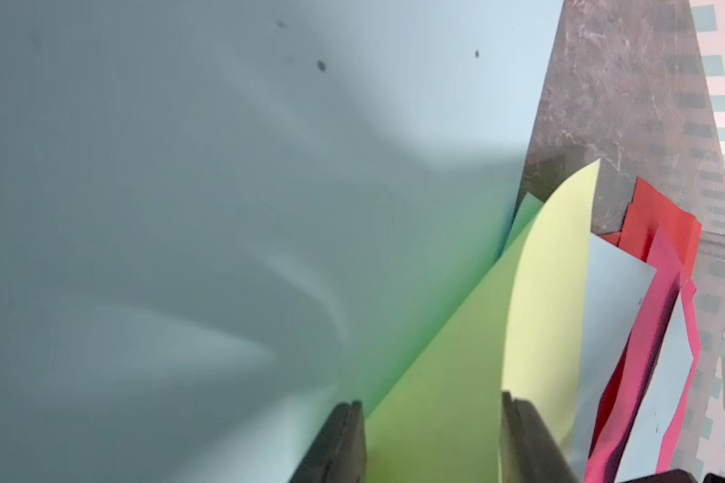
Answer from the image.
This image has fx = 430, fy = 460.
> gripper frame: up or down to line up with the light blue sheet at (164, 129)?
Up
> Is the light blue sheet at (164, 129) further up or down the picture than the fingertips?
Up
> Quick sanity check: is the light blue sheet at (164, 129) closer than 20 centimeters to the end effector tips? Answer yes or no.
Yes
